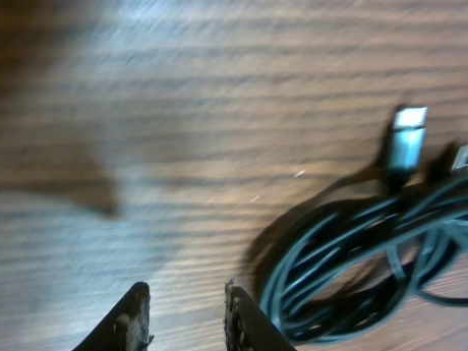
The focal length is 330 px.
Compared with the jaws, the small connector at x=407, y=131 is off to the right.
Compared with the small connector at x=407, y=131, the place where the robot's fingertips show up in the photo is lower.
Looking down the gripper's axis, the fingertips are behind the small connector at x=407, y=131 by 5.1 cm.
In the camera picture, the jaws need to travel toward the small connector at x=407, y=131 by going up.
